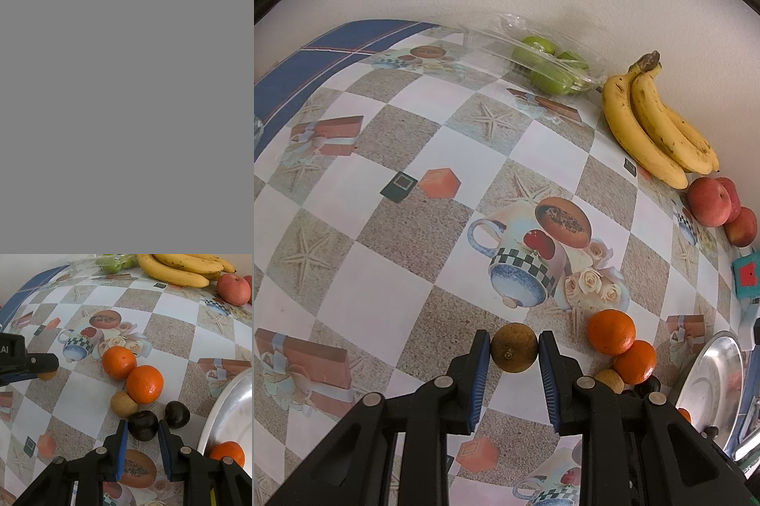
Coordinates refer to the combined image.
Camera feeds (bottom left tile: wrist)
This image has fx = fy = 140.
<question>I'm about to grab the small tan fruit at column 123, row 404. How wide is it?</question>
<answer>Around 2.5 cm, I'd say.</answer>
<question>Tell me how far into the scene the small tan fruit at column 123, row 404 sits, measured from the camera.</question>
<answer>It's roughly 12.7 cm from the lens.</answer>
